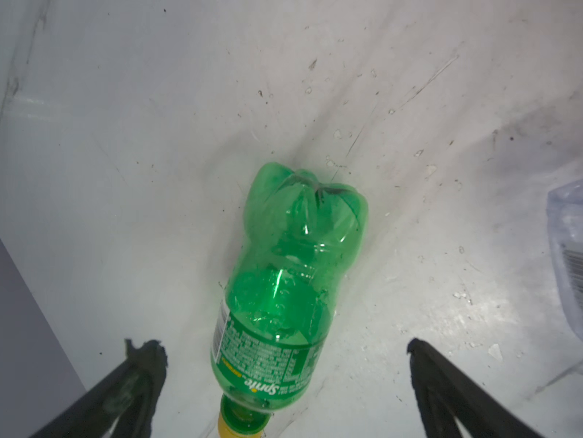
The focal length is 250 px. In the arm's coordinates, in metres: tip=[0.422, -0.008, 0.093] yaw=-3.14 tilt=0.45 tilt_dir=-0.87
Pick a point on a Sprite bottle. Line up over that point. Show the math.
Sprite bottle: at (286, 284)
Spot straight below the gripper: (302, 325)
Error right in the image: about -0.009 m
Error up in the image: about 0.018 m
Image right, in the arm's axes = (cos(yaw), sin(yaw)) = (cos(-3.14), sin(-3.14)) = (-1.000, -0.002)
Image up, in the arm's axes = (-sin(yaw), cos(yaw)) = (0.002, -1.000)
Move = error right * image right + error up * image up = -0.009 * (-1.000, -0.002) + 0.018 * (0.002, -1.000) = (0.009, -0.018) m
Goal = tip + move = (0.422, -0.008) + (0.009, -0.018) = (0.431, -0.026) m
Length of the move = sqrt(0.009^2 + (-0.018)^2) = 0.02012 m
Lined up already (within 0.02 m)? 0.02012 >= 0.02, so no
